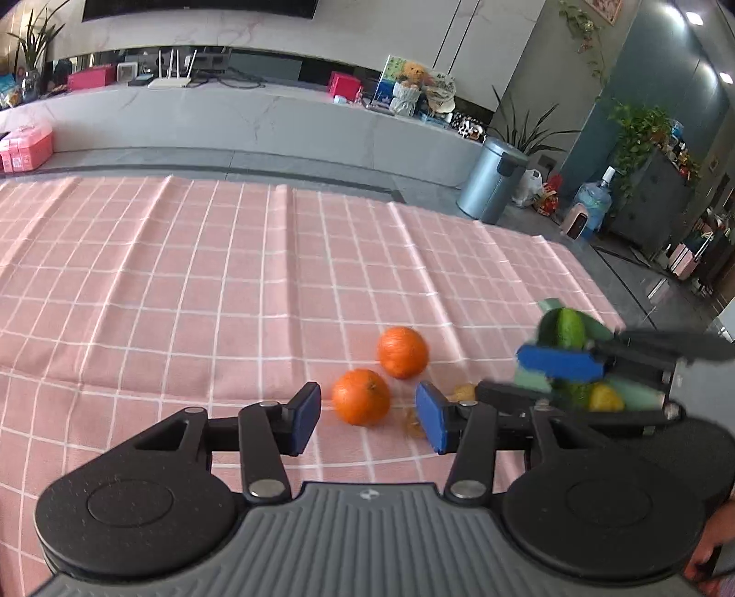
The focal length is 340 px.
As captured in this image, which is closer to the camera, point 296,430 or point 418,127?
point 296,430

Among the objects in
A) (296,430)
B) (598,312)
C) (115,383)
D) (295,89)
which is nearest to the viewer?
(296,430)

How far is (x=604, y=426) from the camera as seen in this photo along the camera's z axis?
0.350 ft

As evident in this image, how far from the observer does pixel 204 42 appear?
1.163 metres

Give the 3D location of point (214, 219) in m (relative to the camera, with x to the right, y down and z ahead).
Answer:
(-0.189, -0.108, 0.379)

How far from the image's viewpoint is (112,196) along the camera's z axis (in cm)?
35.4

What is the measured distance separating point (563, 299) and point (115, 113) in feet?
6.087

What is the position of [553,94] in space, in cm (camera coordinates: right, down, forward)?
(121.2, -139.9, 168.1)

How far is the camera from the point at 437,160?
5.581 feet

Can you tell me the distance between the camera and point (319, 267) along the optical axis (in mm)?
373

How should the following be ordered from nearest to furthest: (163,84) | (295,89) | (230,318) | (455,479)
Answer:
(455,479) < (230,318) < (163,84) < (295,89)

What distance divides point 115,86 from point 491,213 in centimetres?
201.4

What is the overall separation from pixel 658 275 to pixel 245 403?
3740 mm

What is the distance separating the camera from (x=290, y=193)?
0.459 metres

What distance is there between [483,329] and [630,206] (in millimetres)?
2776

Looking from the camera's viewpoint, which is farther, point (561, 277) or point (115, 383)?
point (561, 277)

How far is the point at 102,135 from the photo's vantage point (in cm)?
112.4

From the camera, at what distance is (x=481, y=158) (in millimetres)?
1492

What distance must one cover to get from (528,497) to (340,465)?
0.198m

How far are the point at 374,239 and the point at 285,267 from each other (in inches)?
5.50

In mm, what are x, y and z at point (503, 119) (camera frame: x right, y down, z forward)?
(849, -1180, 1798)

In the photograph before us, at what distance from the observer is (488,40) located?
1.396 m

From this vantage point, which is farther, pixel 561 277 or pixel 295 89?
pixel 295 89
